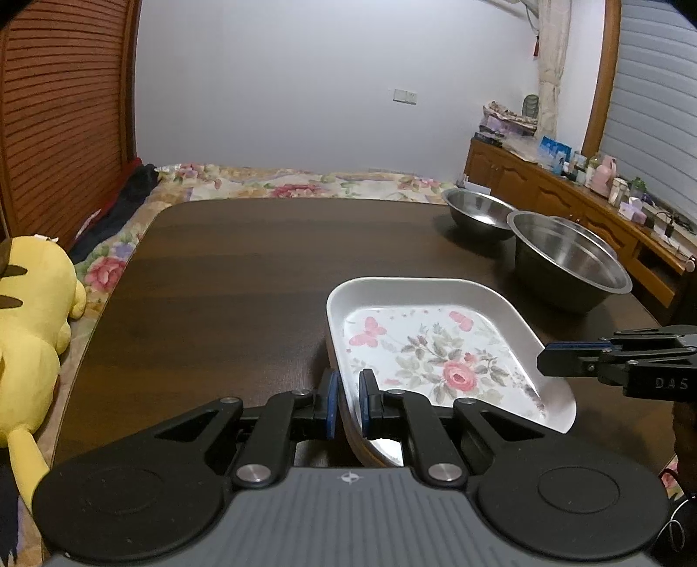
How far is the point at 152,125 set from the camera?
1.55 meters

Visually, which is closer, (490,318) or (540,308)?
(490,318)

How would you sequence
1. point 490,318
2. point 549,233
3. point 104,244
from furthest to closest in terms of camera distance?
point 104,244 → point 549,233 → point 490,318

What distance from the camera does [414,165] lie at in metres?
2.14

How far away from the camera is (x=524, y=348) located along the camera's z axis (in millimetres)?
215

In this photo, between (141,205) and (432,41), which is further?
(432,41)

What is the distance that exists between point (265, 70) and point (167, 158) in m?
0.84

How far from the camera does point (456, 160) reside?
2.16 metres

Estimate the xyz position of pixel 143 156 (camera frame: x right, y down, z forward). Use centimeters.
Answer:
(-139.9, -96.9, 165.4)

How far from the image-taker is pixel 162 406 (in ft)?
0.52

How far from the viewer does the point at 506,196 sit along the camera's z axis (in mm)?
1788

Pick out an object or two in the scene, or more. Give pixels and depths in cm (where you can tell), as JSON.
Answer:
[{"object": "flowered bedspread", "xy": [305, 186], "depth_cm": 122.9}, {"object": "dark brown wooden table", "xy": [244, 279], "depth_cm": 26.6}, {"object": "smaller steel bowl", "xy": [479, 213]}, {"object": "yellow plush toy", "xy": [31, 323]}, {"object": "large stainless steel bowl", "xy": [566, 262]}]

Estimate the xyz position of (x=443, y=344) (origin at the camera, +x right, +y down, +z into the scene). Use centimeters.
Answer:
(6.1, 2.9, 21.5)

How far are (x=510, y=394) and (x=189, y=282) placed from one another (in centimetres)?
26.3

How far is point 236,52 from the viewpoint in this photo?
56.01 inches

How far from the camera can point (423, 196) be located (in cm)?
132.6

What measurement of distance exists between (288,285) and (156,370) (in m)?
0.13

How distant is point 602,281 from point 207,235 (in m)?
0.47
